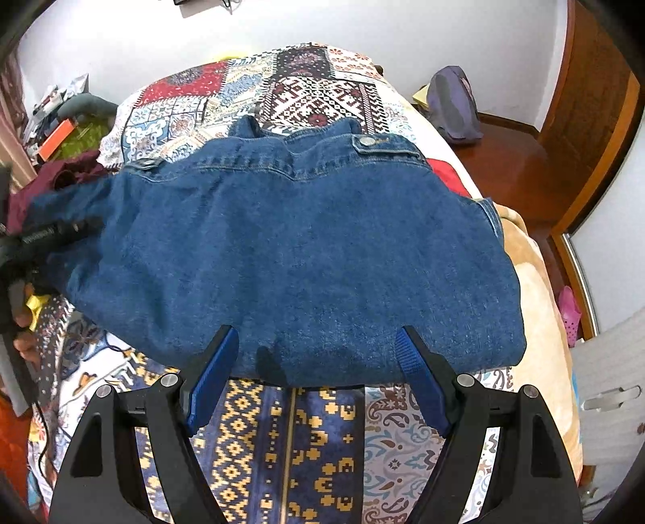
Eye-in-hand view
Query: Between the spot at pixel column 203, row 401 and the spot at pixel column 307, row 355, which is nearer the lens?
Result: The spot at pixel column 203, row 401
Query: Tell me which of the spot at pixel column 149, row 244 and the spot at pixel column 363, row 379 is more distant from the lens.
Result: The spot at pixel column 149, row 244
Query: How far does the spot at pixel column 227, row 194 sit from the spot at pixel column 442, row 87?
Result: 140.3 cm
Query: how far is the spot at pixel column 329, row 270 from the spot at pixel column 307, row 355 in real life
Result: 5.5 cm
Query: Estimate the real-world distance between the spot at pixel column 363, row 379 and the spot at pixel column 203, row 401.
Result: 10.1 cm
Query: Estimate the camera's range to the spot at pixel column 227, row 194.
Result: 18.4 cm
